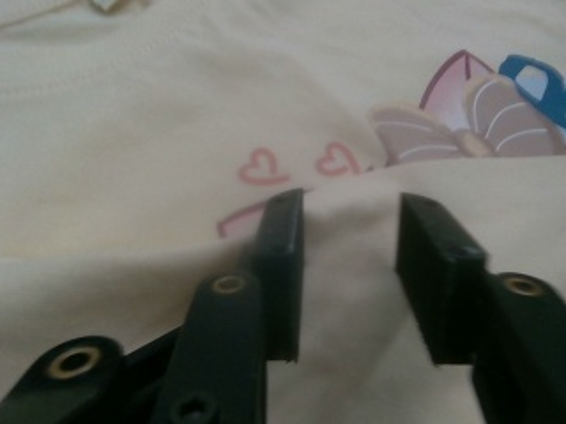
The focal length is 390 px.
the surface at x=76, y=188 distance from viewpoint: 116 mm
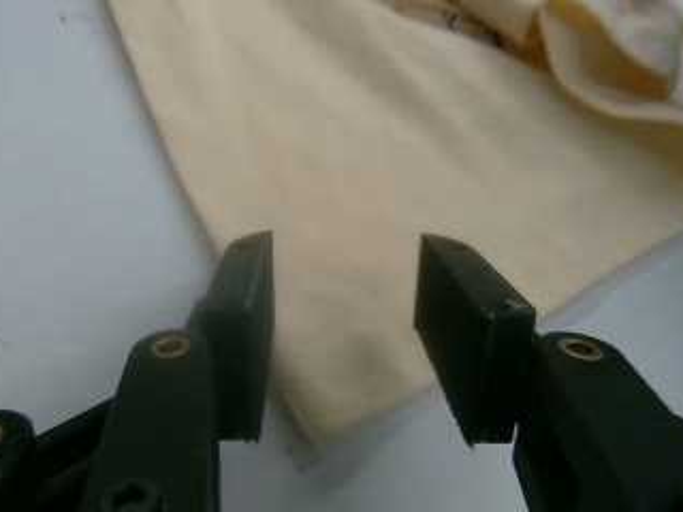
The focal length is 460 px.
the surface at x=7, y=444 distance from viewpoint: 51 mm
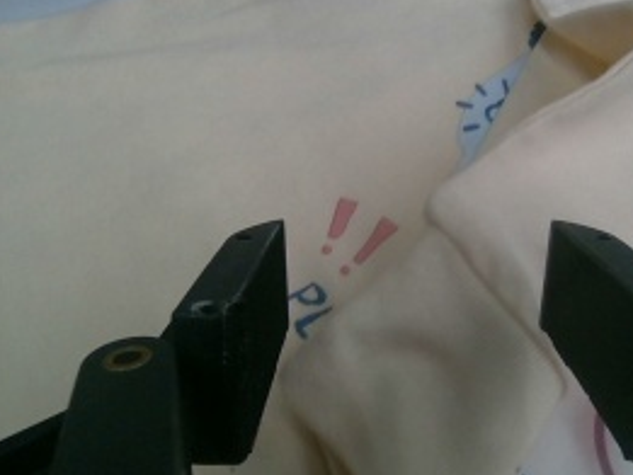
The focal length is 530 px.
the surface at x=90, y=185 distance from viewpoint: 161 mm
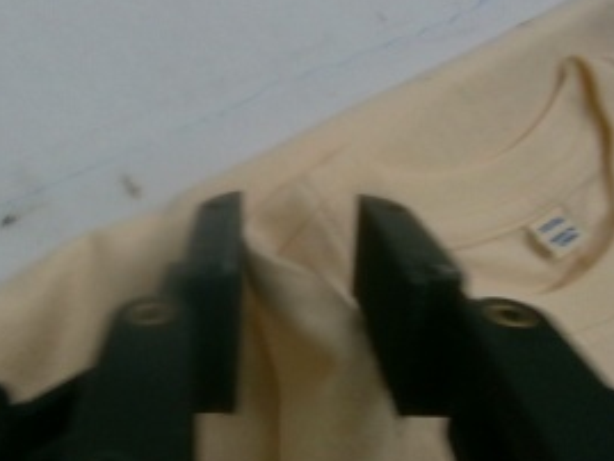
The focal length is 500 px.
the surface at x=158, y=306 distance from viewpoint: 71 mm
